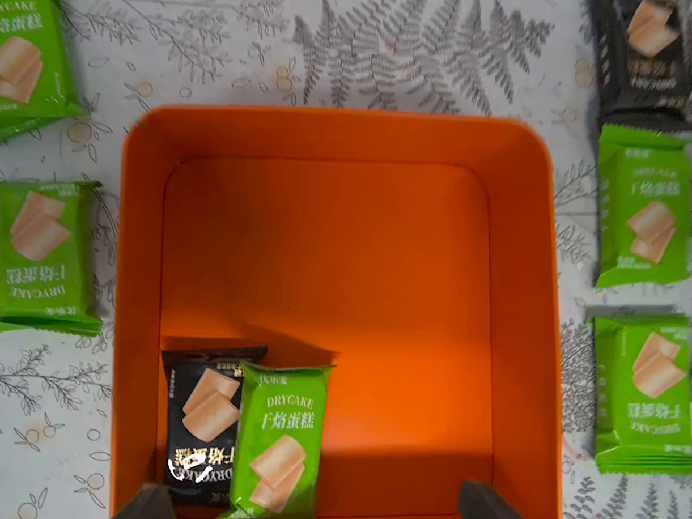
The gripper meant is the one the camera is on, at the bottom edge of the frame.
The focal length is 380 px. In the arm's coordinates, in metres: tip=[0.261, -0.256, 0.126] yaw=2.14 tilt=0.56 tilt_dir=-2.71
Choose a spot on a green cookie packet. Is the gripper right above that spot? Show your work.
Green cookie packet: at (284, 397)
Where the gripper would land: (291, 413)
Offset right in the image ≈ -0.004 m
Offset up in the image ≈ 0.007 m
Image right, in the arm's axes = (cos(yaw), sin(yaw)) = (cos(2.14), sin(2.14)) = (-0.539, 0.842)
Image up, in the arm's axes = (-sin(yaw), cos(yaw)) = (-0.842, -0.539)
Move = offset right · image right + offset up · image up = -0.004 · (-0.539, 0.842) + 0.007 · (-0.842, -0.539) = (-0.004, -0.007) m
Target = tip + move = (0.261, -0.256) + (-0.004, -0.007) = (0.257, -0.263) m
Length of the move = √((-0.004)² + (-0.007)²) = 0.008 m
Lined up (within 0.02 m)? 0.008 < 0.02, so yes
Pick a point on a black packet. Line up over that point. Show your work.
Black packet: at (200, 460)
Where the gripper would land: (291, 413)
Offset right in the image ≈ -0.045 m
Offset up in the image ≈ -0.024 m
Image right, in the arm's axes = (cos(yaw), sin(yaw)) = (cos(2.14), sin(2.14)) = (-0.539, 0.842)
Image up, in the arm's axes = (-sin(yaw), cos(yaw)) = (-0.842, -0.539)
Move = offset right · image right + offset up · image up = -0.045 · (-0.539, 0.842) + (-0.024) · (-0.842, -0.539) = (0.044, -0.025) m
Target = tip + move = (0.261, -0.256) + (0.044, -0.025) = (0.305, -0.281) m
Length of the move = √(0.044² + (-0.025)²) = 0.051 m
Lined up before the move (within 0.02 m)? 0.051 ≥ 0.02, so no
